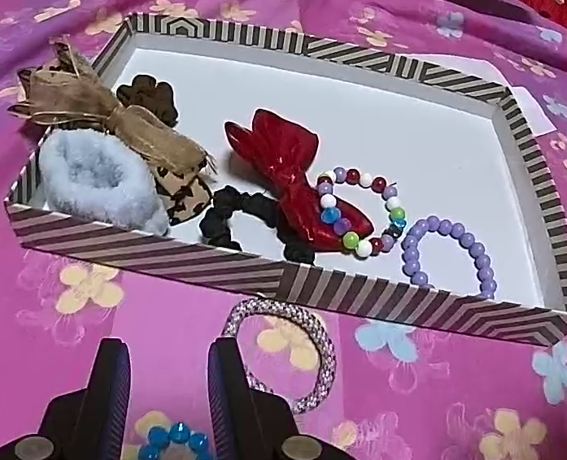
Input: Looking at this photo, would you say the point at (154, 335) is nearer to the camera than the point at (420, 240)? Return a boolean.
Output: True
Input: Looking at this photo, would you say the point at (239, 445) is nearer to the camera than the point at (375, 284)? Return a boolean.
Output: True
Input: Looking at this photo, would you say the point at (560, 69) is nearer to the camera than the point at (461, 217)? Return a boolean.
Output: False
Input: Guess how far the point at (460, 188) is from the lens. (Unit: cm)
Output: 35.1 cm.
